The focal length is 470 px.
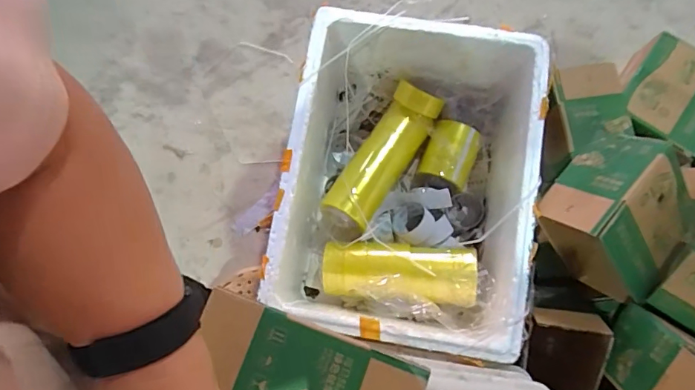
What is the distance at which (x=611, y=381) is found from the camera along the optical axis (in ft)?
2.615

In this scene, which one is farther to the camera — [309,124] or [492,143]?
[492,143]

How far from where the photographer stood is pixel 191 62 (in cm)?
118.5

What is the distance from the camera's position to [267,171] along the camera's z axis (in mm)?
1143

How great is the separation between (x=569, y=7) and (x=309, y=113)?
84.6 centimetres

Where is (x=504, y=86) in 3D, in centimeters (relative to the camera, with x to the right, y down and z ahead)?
(33.6, -23.3, 100.2)

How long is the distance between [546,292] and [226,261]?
2.296 ft

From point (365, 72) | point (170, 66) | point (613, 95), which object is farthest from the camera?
point (170, 66)

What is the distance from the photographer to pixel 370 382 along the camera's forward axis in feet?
1.692

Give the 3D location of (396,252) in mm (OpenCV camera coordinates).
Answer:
(98, 116, 948)

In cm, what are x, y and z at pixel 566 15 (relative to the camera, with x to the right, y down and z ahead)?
(58.1, -47.7, 124.5)

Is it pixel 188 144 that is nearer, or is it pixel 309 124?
pixel 309 124

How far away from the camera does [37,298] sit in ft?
0.774

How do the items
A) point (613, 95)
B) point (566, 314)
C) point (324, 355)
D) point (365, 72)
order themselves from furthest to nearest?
point (365, 72), point (613, 95), point (566, 314), point (324, 355)

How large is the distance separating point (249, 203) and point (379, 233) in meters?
0.339

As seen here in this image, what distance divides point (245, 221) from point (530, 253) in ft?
2.118

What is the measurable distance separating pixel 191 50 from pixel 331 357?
0.939 m

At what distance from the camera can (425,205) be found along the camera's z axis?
1001 millimetres

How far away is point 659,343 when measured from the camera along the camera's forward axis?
0.747m

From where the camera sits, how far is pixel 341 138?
1.107 metres

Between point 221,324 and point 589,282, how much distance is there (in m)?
0.766

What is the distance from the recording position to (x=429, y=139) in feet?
3.467

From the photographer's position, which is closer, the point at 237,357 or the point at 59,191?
the point at 59,191
